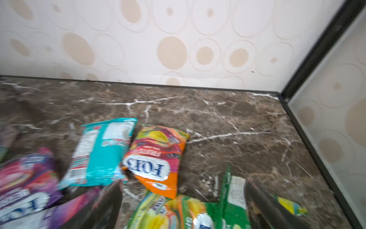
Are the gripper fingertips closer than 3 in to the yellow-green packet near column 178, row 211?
No

